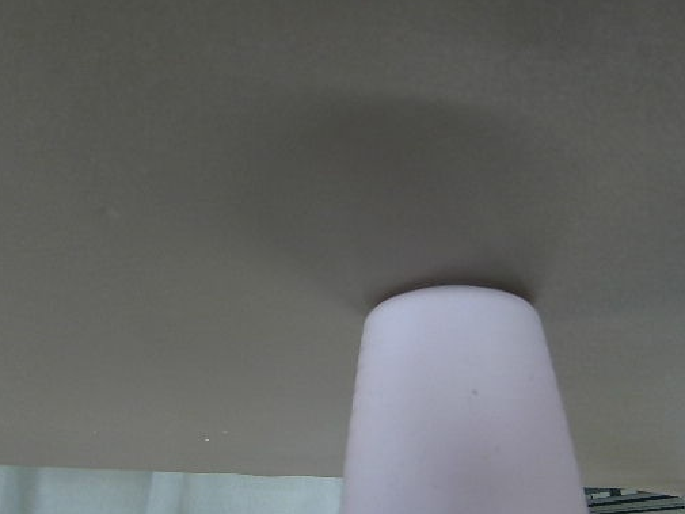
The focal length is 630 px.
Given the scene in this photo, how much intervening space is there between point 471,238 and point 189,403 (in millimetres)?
244

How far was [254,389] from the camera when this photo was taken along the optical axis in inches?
12.67

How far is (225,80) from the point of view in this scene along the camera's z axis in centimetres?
11.1

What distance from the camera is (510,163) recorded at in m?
0.13

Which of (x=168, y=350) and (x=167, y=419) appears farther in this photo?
(x=167, y=419)

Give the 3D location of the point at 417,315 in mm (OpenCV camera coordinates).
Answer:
(22, 17, 187)

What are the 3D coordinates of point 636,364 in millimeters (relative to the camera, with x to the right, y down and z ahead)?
(126, 46, 269)

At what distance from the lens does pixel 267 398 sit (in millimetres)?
338

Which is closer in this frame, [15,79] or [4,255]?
[15,79]

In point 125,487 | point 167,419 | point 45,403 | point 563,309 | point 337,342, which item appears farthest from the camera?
point 125,487

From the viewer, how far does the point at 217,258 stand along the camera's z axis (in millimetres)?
178

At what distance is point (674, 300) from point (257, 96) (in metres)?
0.15

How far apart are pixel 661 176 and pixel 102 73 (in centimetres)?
11.4

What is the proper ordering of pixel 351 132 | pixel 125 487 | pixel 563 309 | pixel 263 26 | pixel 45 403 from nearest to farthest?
pixel 263 26
pixel 351 132
pixel 563 309
pixel 45 403
pixel 125 487

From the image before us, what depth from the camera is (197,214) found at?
15.5 centimetres

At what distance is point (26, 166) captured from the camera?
0.14m

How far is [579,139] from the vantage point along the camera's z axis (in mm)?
125

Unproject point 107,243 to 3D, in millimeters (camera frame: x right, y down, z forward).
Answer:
(-63, -4, 170)

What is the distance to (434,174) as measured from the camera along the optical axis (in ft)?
0.45

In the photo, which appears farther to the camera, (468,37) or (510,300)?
(510,300)

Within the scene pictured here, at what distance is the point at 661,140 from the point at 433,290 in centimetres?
8.1

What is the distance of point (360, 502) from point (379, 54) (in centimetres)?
11.7

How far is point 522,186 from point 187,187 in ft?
0.25
